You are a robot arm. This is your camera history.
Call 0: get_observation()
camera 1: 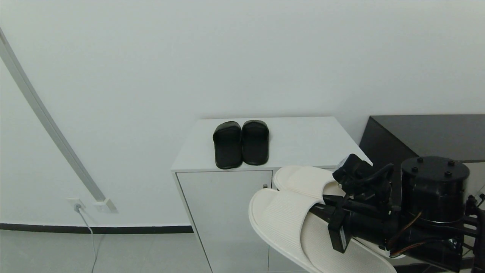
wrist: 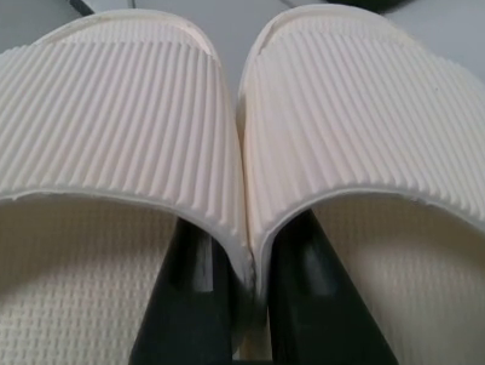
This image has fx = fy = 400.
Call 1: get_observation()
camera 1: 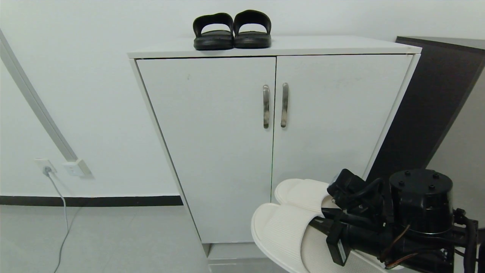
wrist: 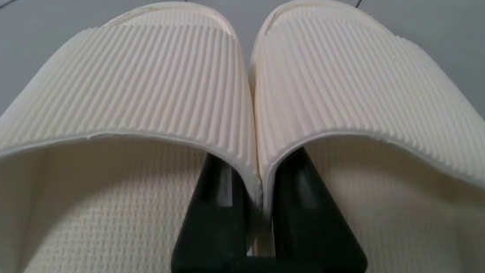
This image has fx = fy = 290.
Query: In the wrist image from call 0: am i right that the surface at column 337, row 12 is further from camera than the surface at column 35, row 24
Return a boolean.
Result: False
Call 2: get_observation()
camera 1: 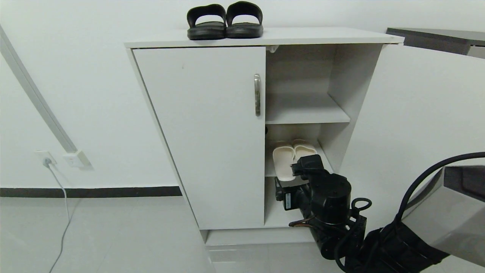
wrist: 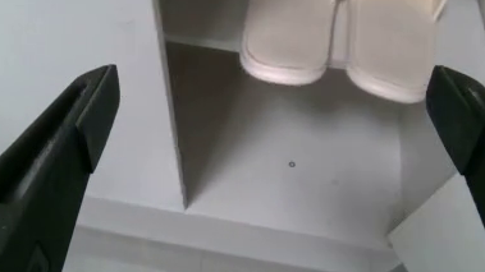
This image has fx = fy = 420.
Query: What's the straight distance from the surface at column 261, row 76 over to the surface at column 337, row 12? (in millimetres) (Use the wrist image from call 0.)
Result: Around 72 millimetres
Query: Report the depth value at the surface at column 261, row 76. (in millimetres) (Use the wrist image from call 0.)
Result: Around 132 millimetres
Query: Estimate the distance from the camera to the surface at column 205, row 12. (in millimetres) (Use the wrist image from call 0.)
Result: Around 626 millimetres
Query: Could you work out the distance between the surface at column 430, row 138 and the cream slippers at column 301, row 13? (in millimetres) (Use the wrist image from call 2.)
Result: Around 212 millimetres
